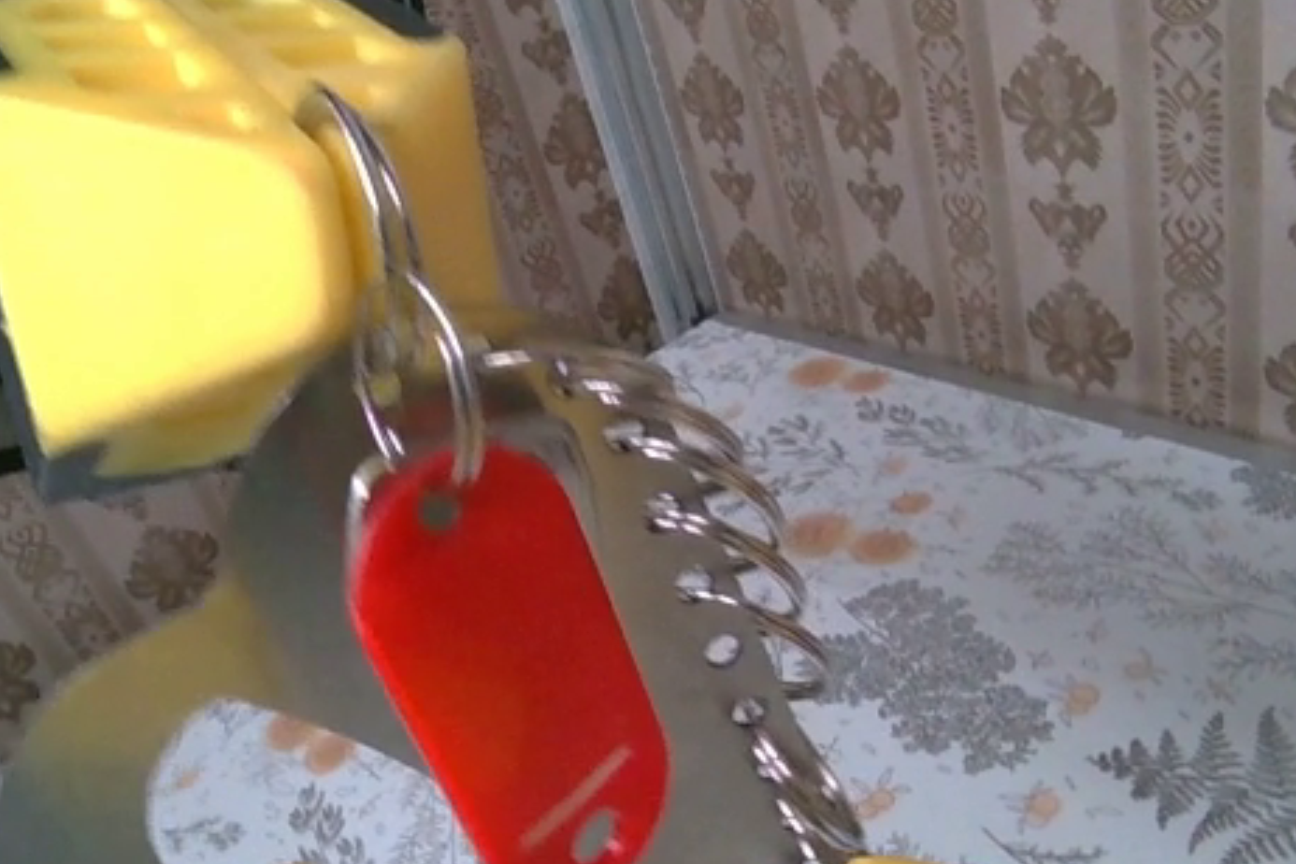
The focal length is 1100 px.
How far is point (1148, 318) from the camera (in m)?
0.59
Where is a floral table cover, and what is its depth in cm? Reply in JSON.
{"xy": [1176, 713], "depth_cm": 43.2}
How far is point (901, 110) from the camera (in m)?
0.66
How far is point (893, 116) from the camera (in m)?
0.67
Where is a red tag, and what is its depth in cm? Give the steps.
Location: (486, 621)
Opposite edges: (405, 723), (622, 632)
Apparent size = sqrt((622 - 405)**2 + (723 - 632)**2) = 235 px
Actual size ~ 1.8 cm
Depth = focal length * actual size / apparent size = 1100 * 1.8 / 235 = 8.4 cm
